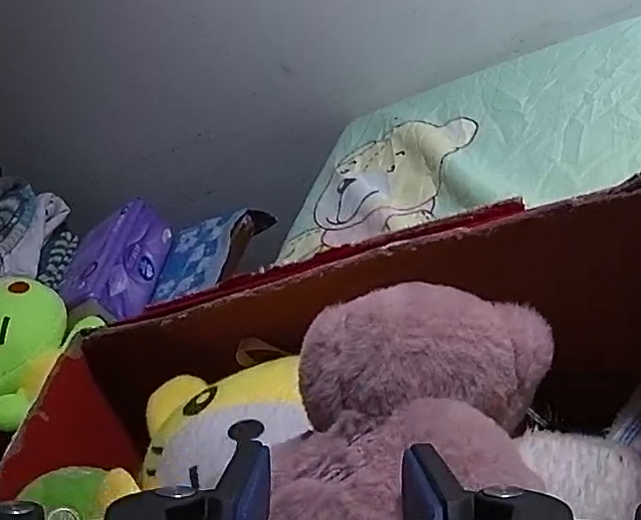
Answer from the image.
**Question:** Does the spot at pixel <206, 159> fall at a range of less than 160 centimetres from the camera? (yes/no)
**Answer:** yes

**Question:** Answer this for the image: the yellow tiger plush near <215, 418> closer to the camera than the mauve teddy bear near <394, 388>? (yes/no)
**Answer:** no

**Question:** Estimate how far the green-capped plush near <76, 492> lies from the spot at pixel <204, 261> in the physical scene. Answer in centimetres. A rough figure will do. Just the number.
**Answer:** 43

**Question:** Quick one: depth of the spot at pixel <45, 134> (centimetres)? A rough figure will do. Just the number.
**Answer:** 86

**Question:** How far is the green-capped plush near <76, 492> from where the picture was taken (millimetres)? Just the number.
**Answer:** 268

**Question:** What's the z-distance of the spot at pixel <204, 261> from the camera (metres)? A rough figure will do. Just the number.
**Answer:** 0.69

